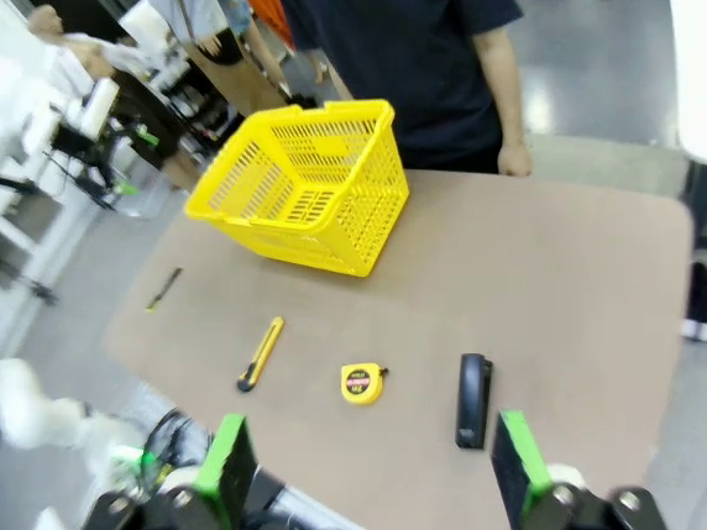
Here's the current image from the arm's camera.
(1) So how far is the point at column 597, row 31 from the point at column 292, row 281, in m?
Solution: Approximately 2.56m
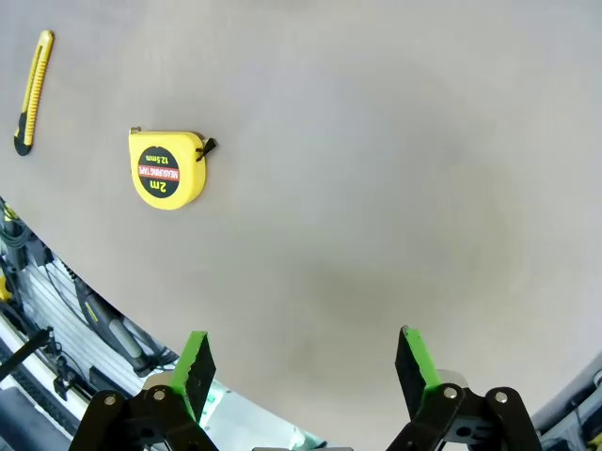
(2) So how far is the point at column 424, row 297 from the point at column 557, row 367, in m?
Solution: Approximately 0.16m
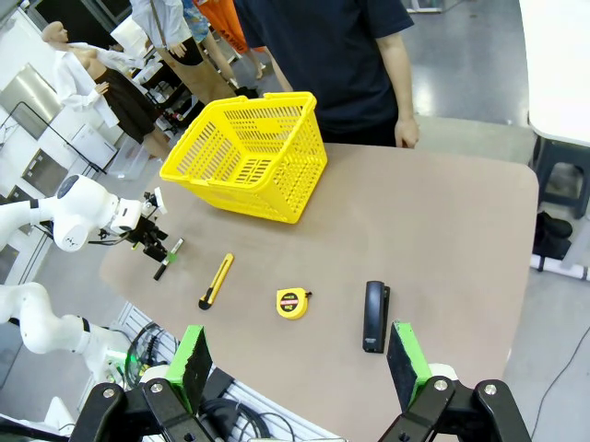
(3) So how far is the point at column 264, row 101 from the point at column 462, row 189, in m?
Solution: Approximately 0.47m
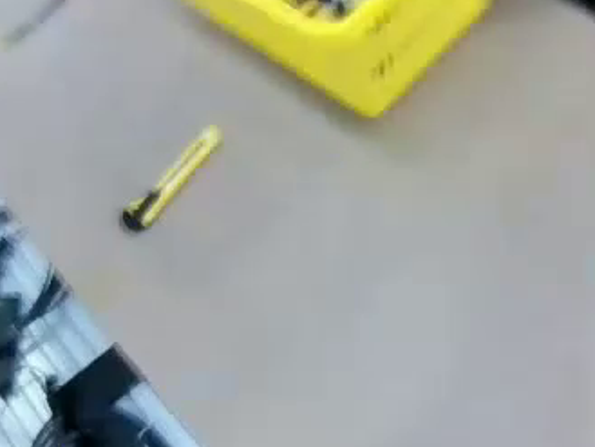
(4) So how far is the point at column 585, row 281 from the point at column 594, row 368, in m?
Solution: Approximately 0.08m
